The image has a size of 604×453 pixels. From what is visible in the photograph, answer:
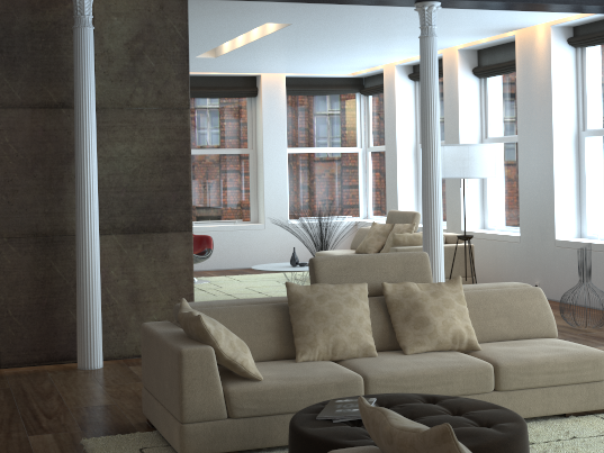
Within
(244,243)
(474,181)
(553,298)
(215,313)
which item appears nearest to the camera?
(215,313)

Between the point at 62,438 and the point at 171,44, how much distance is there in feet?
11.8

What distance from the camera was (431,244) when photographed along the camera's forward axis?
8.57 meters

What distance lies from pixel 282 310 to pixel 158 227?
97.3 inches

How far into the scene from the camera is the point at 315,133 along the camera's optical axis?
1610 centimetres

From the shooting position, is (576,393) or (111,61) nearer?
(576,393)

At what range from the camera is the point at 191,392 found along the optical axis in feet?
16.5

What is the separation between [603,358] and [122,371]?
3.50m

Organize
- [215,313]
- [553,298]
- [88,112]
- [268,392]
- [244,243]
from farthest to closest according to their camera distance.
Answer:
[244,243], [553,298], [88,112], [215,313], [268,392]

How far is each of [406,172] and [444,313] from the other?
876 cm

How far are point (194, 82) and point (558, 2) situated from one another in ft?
24.9

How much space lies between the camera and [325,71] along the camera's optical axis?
15078 millimetres

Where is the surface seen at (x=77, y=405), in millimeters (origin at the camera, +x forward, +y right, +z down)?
(6414, -1439, 1140)

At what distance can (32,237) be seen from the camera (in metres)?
7.70

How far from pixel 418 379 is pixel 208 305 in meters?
1.29

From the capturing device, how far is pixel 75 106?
24.7 ft

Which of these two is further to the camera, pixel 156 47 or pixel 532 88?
pixel 532 88

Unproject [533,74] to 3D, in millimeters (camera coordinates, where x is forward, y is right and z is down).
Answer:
(11171, 2594, -1703)

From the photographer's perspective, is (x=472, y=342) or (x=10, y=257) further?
(x=10, y=257)

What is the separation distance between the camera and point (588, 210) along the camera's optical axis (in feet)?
35.8

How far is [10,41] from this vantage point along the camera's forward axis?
757 cm

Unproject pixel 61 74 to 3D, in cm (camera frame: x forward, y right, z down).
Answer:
(771, -189, -119)

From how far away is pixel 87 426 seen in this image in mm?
5868
